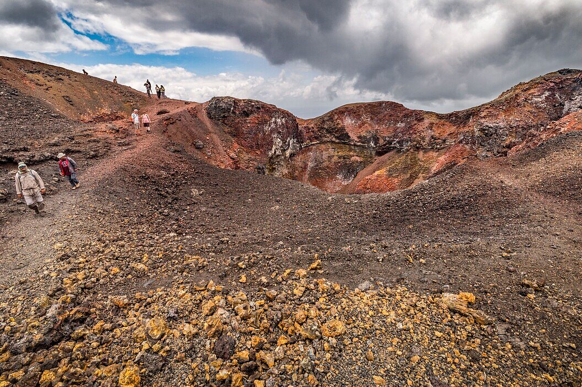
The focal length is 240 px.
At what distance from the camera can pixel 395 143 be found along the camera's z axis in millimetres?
32000

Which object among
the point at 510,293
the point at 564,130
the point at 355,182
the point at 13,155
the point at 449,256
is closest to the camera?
the point at 510,293

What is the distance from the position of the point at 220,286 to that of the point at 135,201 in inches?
267

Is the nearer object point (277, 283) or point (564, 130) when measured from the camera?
point (277, 283)

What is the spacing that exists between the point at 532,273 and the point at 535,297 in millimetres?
972

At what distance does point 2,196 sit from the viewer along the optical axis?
30.1 feet

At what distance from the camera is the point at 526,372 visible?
394 cm

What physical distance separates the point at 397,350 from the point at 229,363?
315 cm

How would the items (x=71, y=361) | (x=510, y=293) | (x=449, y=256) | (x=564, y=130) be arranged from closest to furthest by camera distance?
(x=71, y=361) → (x=510, y=293) → (x=449, y=256) → (x=564, y=130)

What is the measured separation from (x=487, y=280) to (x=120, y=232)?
11.0 metres

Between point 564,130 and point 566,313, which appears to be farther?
point 564,130

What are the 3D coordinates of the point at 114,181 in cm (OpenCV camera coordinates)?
(-809, -55, 1131)

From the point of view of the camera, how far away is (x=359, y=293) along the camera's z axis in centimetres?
620

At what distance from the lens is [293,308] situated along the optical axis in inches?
226

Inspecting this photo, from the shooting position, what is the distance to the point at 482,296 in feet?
18.2

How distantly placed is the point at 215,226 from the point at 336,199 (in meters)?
6.19

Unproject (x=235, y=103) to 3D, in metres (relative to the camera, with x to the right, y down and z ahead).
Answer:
(-5.65, -9.22, 25.10)

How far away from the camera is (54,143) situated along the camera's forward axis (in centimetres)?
1341

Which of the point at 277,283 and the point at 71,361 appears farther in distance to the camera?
the point at 277,283

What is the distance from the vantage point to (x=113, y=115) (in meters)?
20.1

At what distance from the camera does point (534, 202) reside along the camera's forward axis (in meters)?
9.36

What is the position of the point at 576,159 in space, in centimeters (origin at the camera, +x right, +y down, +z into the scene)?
(1290, -153, 1089)

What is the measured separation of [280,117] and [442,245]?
24291 mm
